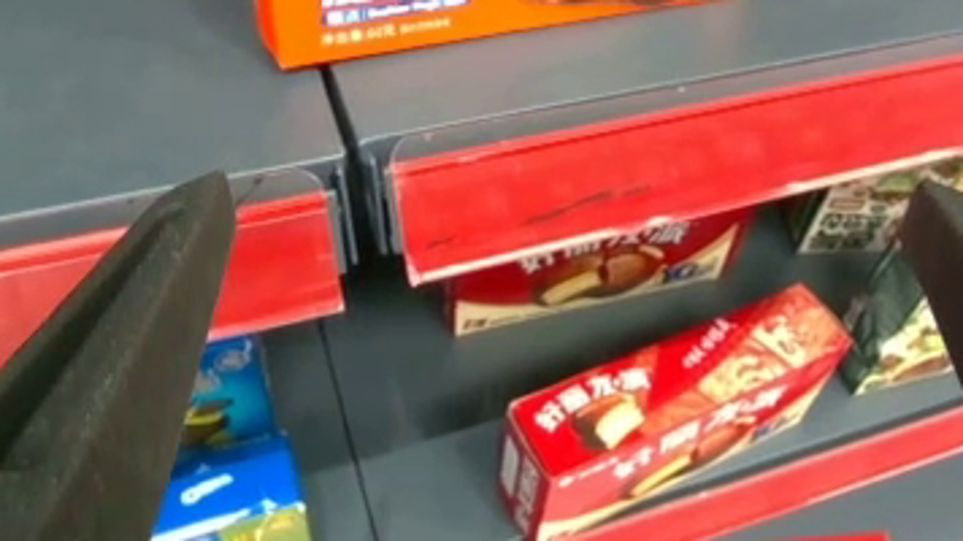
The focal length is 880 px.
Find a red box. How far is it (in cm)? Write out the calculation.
Pixel: (653, 417)
Edge pixels: (501, 484), (848, 341)
Span in pixels = sqrt((848 - 501)^2 + (484 - 341)^2) = 375 px
Actual span ≈ 24.7 cm
Depth = focal length * actual span / span in pixels = 880 * 24.7 / 375 = 58.0 cm
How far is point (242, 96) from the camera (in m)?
0.273
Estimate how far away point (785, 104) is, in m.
0.292
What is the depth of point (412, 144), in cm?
26.5
